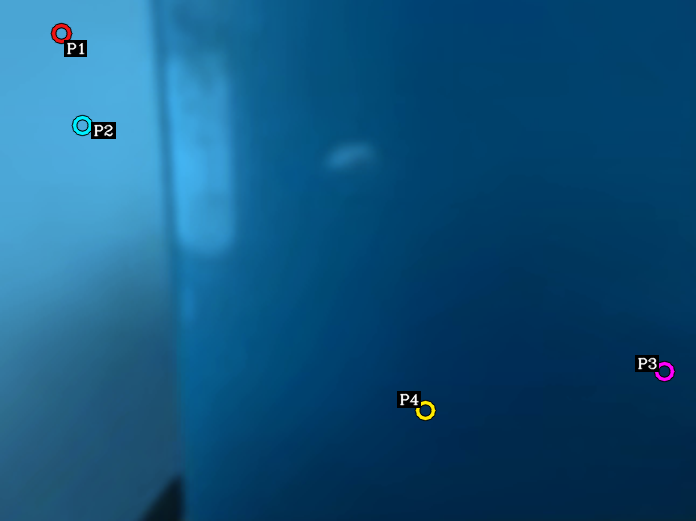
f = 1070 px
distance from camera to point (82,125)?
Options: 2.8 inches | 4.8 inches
4.8 inches
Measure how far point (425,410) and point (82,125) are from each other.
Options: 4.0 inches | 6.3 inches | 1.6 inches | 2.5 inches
2.5 inches
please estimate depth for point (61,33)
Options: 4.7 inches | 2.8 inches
4.7 inches
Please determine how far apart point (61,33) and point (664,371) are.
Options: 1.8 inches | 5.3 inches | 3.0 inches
3.0 inches
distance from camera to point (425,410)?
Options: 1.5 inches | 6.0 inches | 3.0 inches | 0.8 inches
3.0 inches
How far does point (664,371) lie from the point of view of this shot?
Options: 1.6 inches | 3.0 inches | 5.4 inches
3.0 inches
